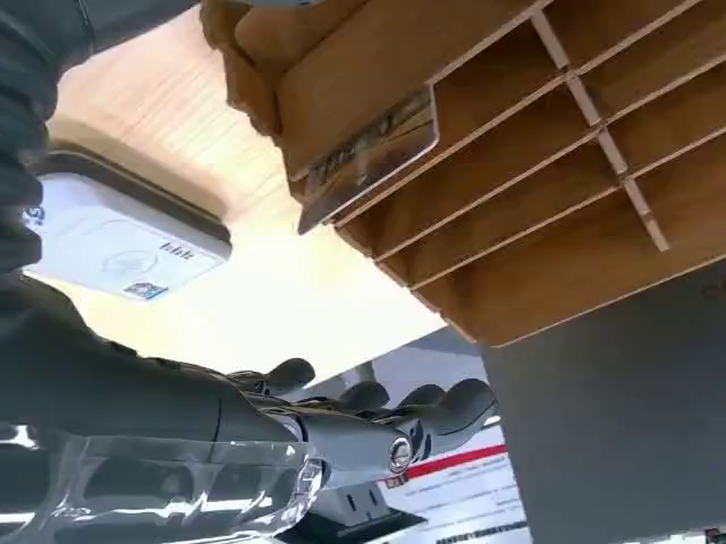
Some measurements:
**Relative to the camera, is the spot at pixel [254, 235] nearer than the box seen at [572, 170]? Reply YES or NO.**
NO

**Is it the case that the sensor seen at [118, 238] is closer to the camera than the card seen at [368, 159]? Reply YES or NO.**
NO

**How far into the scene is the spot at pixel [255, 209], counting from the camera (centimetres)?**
34.4 centimeters

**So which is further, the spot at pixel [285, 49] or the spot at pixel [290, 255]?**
the spot at pixel [290, 255]

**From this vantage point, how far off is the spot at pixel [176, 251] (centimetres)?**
31.1 centimeters

